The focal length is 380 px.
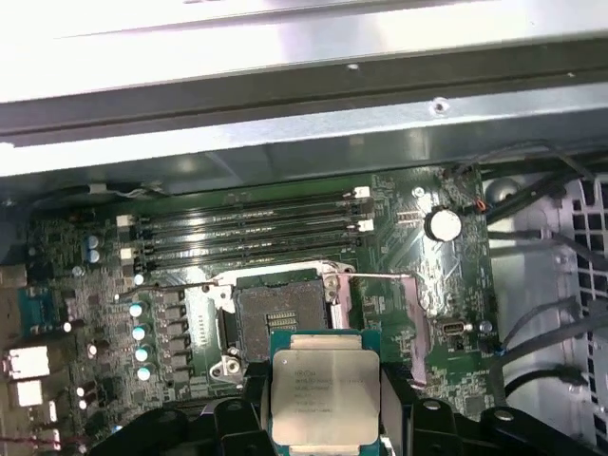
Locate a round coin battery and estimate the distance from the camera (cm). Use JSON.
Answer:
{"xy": [443, 224], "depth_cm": 24.6}

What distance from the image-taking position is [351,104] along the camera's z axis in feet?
0.327

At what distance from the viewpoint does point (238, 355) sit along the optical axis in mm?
247

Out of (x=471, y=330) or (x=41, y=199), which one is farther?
(x=471, y=330)

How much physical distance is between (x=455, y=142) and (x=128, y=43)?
0.766 feet

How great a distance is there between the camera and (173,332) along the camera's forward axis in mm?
242

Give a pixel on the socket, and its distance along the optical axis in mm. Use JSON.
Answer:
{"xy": [275, 317], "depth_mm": 246}

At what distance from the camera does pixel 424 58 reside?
0.099m

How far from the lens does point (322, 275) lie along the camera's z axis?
247 millimetres

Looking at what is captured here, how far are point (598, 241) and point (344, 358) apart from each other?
200mm

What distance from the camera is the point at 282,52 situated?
273mm

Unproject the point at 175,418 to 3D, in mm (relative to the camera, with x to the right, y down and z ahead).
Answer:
(-34, 50, 99)

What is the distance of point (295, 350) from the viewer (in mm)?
144

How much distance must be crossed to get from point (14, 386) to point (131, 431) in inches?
7.15

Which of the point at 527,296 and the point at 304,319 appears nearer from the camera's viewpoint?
the point at 304,319

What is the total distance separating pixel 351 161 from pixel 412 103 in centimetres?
10.9

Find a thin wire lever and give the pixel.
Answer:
(381, 276)

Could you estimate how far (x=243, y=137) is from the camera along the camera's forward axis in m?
0.100

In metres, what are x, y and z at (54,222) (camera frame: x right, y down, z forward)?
(-0.165, -0.007, 0.247)

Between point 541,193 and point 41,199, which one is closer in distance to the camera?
point 41,199
